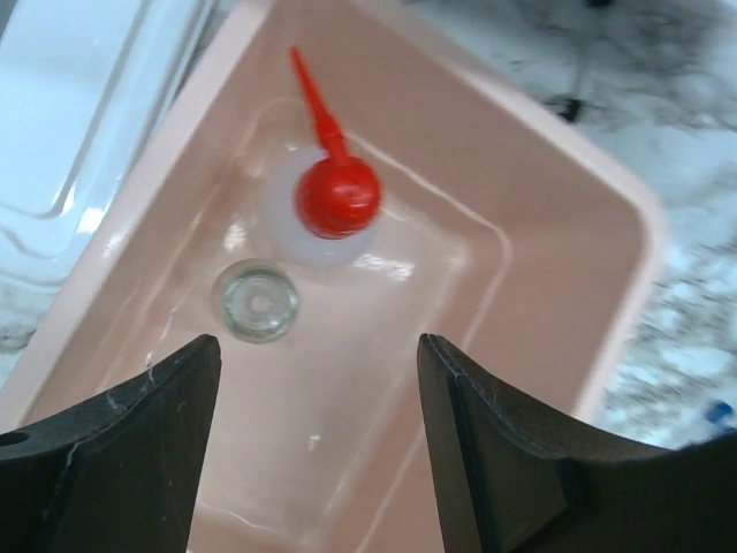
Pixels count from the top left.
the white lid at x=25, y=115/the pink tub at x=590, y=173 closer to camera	The pink tub.
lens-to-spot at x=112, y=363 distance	0.265 m.
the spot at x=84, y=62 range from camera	0.280 m.
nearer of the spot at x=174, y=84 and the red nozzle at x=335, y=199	The red nozzle at x=335, y=199.
